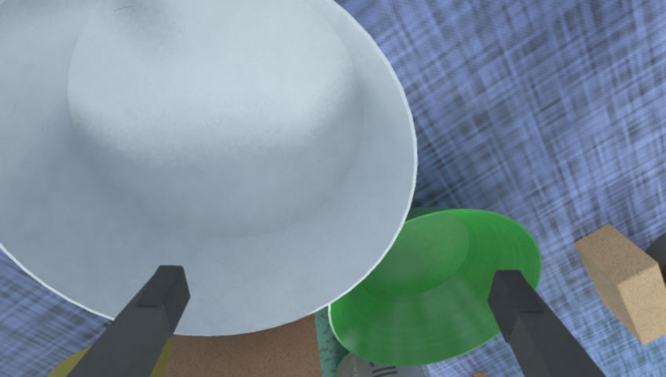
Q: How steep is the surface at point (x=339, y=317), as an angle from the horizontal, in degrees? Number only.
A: 57
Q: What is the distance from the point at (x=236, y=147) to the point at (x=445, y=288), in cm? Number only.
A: 16
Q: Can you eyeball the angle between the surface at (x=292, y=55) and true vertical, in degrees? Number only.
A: 90
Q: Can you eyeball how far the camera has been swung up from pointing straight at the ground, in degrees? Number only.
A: 33
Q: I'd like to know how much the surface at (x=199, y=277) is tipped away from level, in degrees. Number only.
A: 84
